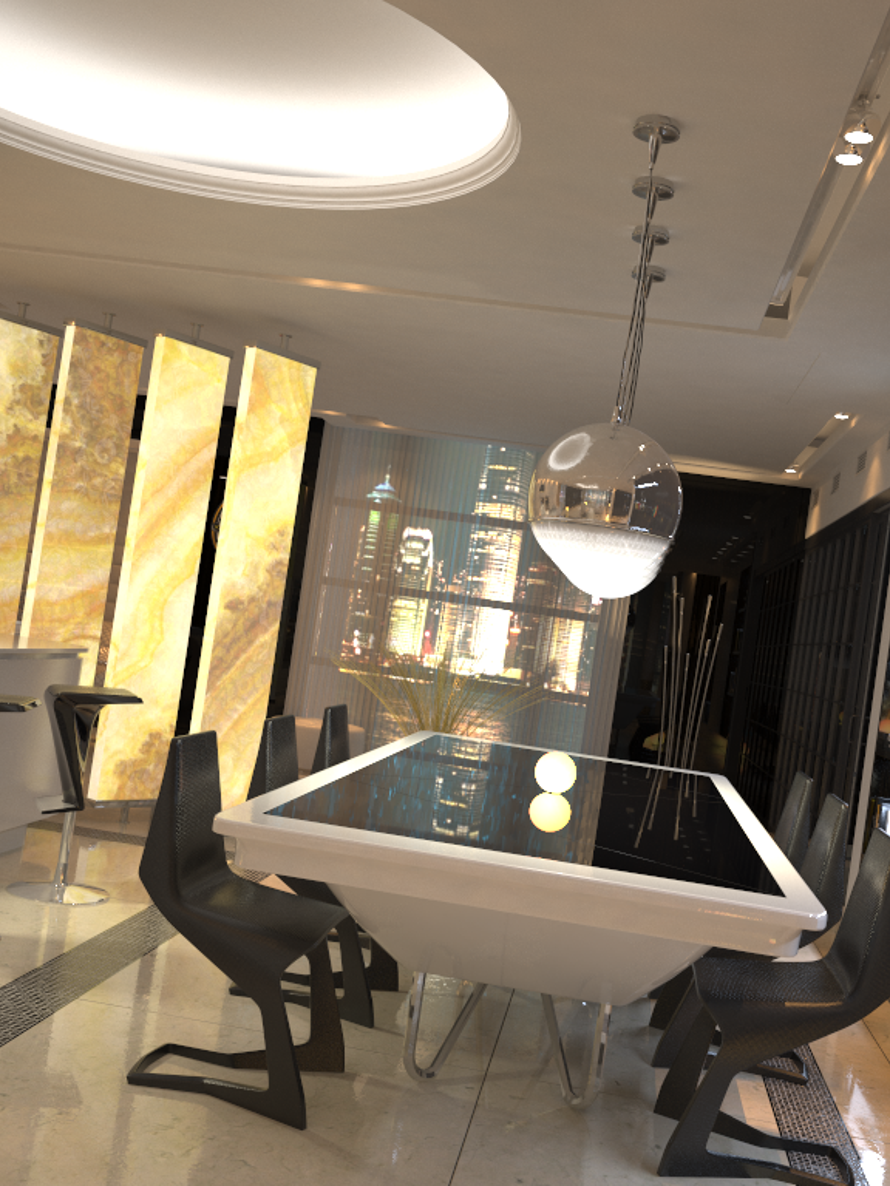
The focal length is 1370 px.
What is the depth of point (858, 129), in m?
3.70
